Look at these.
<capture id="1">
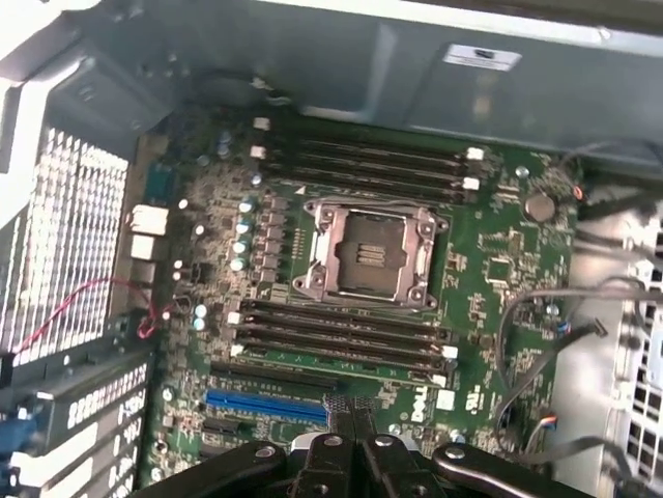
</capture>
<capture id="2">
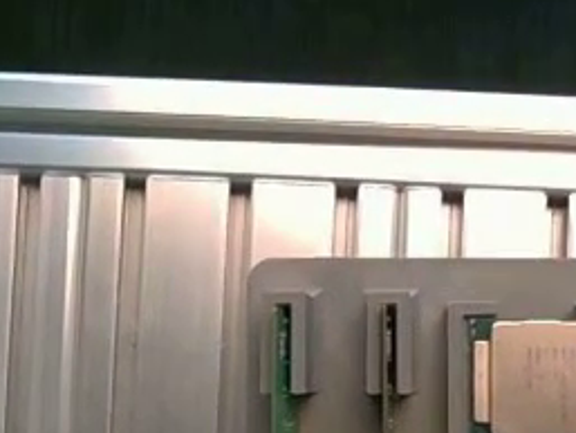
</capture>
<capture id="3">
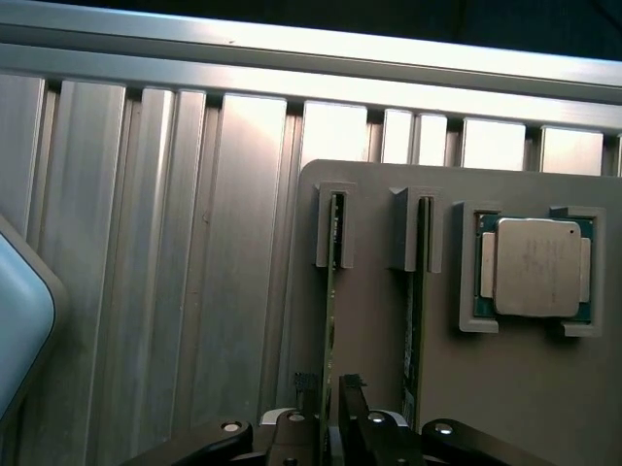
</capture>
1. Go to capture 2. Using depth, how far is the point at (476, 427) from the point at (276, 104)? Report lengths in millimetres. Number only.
143
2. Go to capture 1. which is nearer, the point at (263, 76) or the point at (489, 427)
point at (263, 76)
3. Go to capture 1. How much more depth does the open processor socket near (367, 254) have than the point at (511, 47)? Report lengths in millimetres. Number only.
119
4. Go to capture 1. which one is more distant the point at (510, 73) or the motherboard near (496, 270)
motherboard near (496, 270)
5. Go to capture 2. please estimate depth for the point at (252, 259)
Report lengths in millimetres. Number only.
338
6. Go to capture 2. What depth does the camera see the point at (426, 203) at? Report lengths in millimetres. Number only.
335
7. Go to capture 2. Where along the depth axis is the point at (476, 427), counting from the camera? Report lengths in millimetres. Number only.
299
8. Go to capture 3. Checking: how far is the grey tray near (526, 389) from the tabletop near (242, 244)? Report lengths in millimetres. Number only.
151
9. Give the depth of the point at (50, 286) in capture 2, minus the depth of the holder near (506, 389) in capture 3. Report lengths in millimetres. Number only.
170
